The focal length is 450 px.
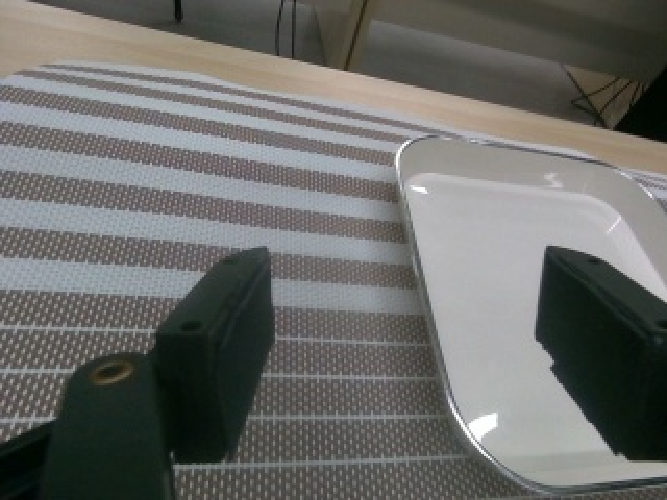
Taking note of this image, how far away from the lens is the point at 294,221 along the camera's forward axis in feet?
0.592

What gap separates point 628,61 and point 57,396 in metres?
1.891

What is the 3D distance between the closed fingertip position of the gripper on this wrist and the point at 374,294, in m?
0.057

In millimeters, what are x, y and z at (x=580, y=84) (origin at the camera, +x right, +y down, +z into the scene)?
(1104, -741, 1940)

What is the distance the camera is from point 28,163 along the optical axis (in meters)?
0.167

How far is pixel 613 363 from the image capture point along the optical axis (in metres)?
0.071

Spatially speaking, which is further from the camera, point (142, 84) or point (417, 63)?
point (417, 63)

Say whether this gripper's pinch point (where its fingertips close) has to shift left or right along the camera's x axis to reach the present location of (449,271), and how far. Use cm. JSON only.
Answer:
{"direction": "right", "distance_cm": 3.1}

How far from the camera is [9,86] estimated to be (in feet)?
0.622

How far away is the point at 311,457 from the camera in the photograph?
129mm

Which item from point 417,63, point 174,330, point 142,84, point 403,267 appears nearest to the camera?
point 174,330

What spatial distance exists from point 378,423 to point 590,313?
0.082m

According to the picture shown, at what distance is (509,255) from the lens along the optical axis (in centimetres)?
20.0

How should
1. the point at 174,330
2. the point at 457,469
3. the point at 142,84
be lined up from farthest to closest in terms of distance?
1. the point at 142,84
2. the point at 457,469
3. the point at 174,330

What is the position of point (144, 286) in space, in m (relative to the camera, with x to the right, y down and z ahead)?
(-0.061, 0.012, 0.150)

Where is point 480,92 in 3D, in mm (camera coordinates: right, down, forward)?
(562, -601, 1688)

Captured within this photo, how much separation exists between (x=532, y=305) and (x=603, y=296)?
117mm

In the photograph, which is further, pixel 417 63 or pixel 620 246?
pixel 417 63

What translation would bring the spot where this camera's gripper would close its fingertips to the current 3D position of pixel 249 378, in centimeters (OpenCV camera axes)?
(-3.2, 1.5, -3.3)

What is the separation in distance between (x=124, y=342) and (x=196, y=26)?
1544 millimetres

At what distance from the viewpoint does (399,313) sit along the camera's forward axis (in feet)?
0.546

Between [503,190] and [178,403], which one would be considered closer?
[178,403]

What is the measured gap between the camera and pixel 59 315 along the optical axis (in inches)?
5.42

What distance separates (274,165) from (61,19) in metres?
0.167

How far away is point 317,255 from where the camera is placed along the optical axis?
0.173 m

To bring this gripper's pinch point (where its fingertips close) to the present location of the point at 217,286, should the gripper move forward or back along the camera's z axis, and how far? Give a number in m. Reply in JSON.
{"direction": "back", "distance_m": 0.031}
